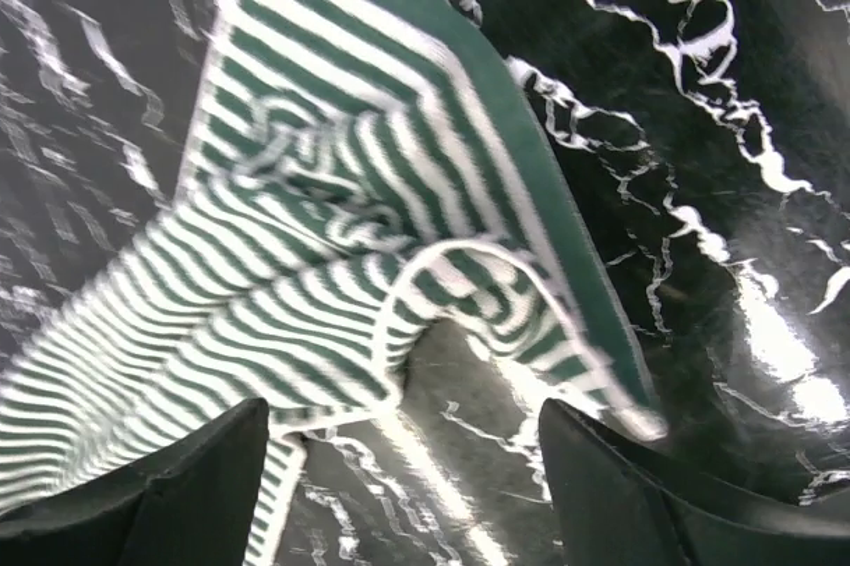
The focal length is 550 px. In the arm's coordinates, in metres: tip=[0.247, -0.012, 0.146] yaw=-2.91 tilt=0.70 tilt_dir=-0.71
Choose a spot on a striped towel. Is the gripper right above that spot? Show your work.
Striped towel: pixel (377, 194)
Going straight down, the gripper lands at: (522, 306)
Error right in the image ≈ -0.072 m
Error up in the image ≈ 0.049 m
Image right, in the arm's axes = (cos(yaw), sin(yaw)) = (cos(-2.91), sin(-2.91)) = (-0.973, -0.230)
Image up, in the arm's axes = (-sin(yaw), cos(yaw)) = (0.230, -0.973)
Move = error right · image right + error up · image up = -0.072 · (-0.973, -0.230) + 0.049 · (0.230, -0.973) = (0.081, -0.031) m
Target = tip + move = (0.247, -0.012) + (0.081, -0.031) = (0.328, -0.043) m
Length of the move = √(0.081² + (-0.031)²) = 0.087 m
Lined up (within 0.02 m)? 0.087 ≥ 0.02, so no
